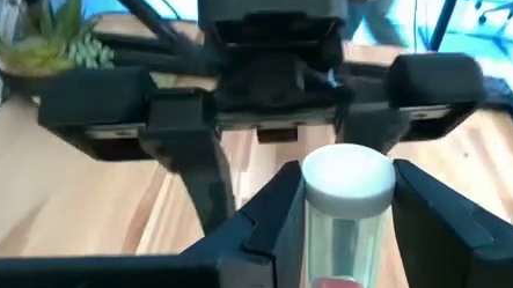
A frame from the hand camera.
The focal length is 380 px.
Could you tell me whether the white cap at (346, 169) would fit into a gap 1.1 centimeters wide? True or false?
Answer:
False.
What's the distance from my viewpoint to the white cap at (346, 169)? Tell me briefly.
Answer:
It's 9.9 centimeters away.
